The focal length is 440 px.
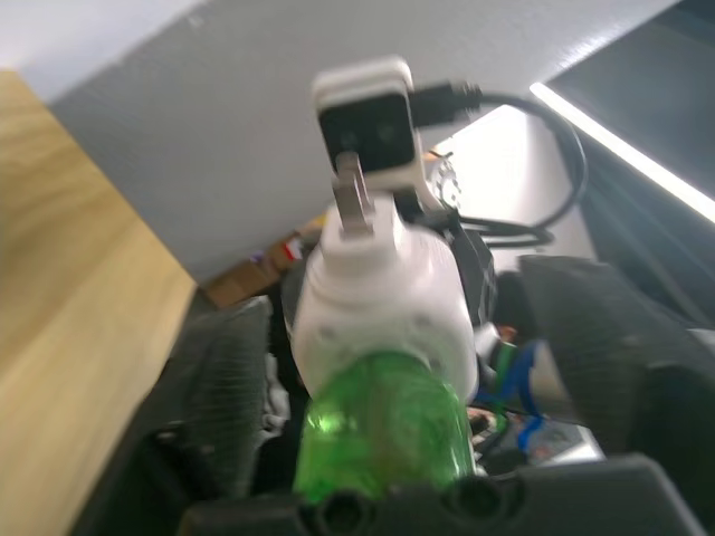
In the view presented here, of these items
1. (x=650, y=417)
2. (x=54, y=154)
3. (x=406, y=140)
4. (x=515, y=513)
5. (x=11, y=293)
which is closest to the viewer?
(x=515, y=513)

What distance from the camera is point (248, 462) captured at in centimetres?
8.3

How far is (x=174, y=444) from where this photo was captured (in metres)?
0.071

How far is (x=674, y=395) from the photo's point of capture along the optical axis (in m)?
0.068

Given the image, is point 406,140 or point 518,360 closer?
point 406,140

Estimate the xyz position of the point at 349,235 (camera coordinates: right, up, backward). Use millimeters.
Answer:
(-2, 8, -109)

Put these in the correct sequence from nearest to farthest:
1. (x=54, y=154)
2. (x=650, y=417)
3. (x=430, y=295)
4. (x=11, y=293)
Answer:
(x=650, y=417)
(x=430, y=295)
(x=11, y=293)
(x=54, y=154)

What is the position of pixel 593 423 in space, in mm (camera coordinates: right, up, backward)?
(43, -29, -80)

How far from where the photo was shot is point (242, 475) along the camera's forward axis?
8.0 centimetres

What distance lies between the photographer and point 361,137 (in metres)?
0.200

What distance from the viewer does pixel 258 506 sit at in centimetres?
5.6

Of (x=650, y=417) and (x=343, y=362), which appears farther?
(x=343, y=362)

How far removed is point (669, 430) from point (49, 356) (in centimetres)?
39.8

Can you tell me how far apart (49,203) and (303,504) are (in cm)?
48.9

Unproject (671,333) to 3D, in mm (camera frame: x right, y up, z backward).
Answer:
(54, -11, -75)

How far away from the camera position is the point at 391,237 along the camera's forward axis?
10.6cm

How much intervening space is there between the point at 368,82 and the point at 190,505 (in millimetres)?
171

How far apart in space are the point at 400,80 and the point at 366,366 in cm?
13.5

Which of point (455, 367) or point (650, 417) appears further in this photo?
point (455, 367)

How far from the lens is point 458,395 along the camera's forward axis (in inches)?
4.41

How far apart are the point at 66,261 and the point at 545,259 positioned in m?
0.444

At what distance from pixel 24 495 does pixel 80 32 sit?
555mm

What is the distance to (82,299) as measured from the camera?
15.99 inches
